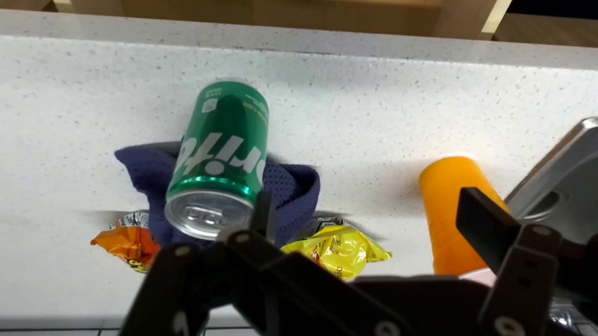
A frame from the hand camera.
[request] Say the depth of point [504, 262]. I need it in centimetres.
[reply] 9.4 centimetres
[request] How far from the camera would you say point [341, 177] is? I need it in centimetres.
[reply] 35.1 centimetres
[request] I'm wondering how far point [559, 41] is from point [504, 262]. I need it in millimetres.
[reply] 396 millimetres
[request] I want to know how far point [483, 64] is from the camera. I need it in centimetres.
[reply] 25.7 centimetres
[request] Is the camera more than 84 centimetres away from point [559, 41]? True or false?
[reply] False
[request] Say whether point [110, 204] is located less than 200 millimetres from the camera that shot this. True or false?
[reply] False
